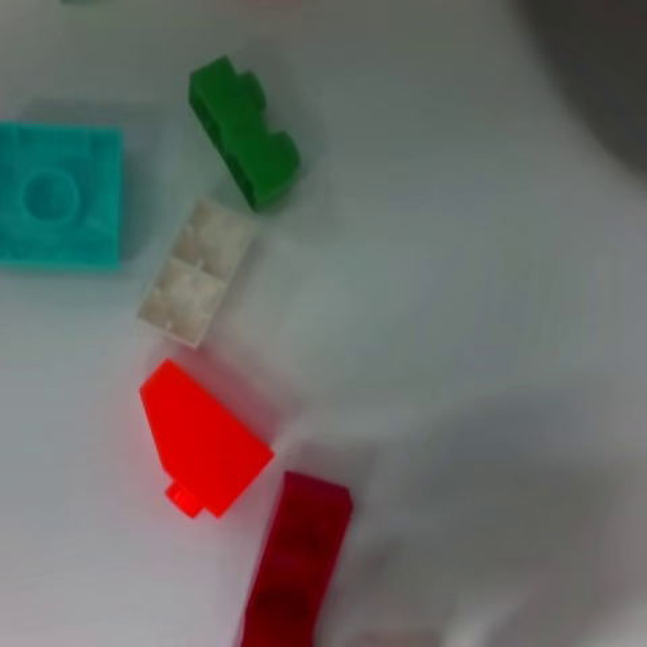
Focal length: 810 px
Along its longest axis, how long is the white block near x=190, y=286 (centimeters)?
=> It's about 3.1 centimeters long.
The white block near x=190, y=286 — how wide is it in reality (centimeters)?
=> About 1.5 centimeters.
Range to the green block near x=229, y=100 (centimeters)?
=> I'd estimate 18.4 centimeters.
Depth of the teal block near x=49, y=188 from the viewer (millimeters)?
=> 184 millimeters or so.
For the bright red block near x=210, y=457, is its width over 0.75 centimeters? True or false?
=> True.
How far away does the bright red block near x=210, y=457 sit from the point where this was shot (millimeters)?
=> The bright red block near x=210, y=457 sits about 177 millimeters away.
